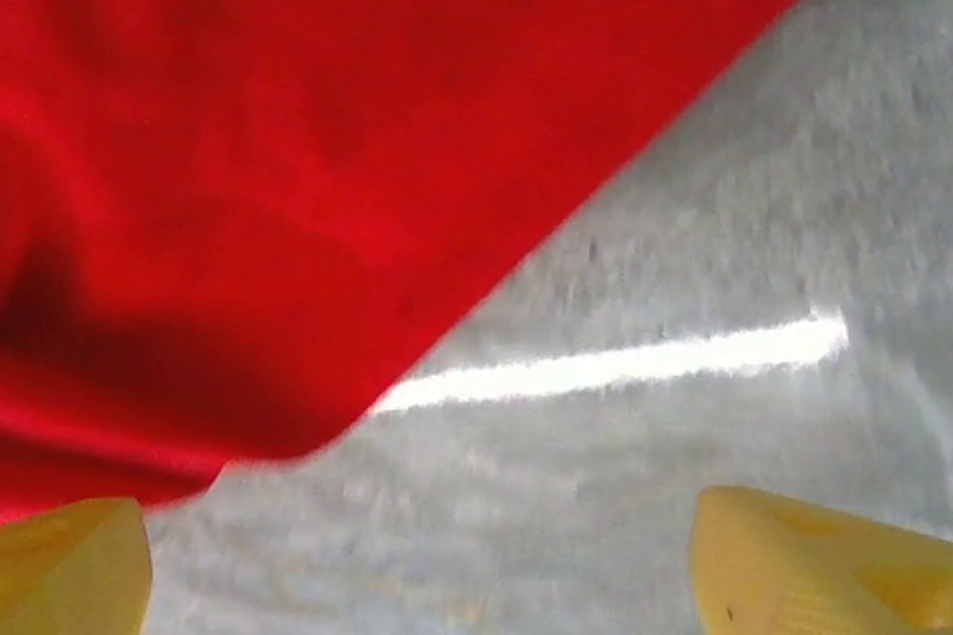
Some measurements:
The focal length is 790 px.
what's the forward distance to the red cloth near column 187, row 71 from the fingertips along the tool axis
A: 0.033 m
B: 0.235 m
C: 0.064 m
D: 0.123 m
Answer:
C
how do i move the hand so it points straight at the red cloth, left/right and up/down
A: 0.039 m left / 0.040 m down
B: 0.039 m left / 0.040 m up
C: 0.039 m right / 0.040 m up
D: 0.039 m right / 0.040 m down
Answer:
B
